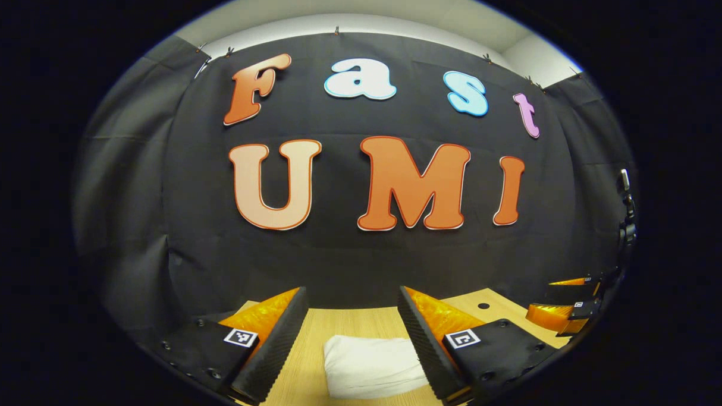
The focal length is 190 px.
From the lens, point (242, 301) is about 52.2 cm away.
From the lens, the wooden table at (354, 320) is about 54.1 cm away.
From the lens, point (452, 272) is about 55.6 cm away.
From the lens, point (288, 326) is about 8.4 cm away.
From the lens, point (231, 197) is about 48.0 cm away.
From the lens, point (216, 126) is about 43.9 cm away.
